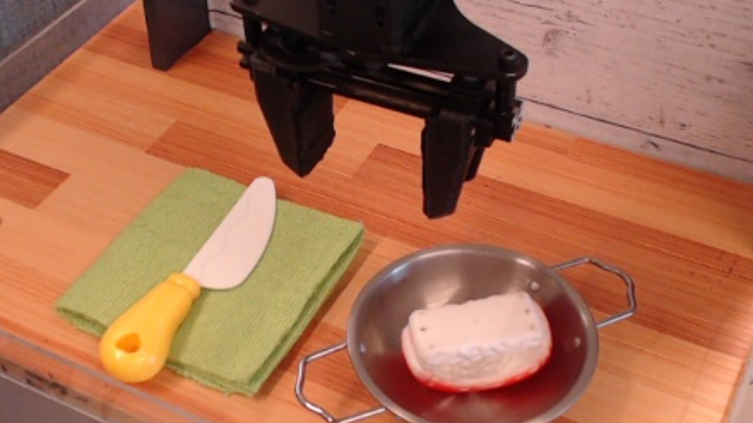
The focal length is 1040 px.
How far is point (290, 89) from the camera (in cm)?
35.1
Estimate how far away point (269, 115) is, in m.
0.363
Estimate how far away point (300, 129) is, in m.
0.368
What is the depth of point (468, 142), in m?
0.331
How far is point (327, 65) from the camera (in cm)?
34.9
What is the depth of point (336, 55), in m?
0.353
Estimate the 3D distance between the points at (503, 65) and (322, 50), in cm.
7.0
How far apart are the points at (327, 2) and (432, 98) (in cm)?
4.6
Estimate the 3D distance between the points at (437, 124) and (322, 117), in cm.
6.7
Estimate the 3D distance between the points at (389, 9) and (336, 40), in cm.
2.5
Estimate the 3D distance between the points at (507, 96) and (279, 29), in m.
0.083
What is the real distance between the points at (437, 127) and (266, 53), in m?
0.065
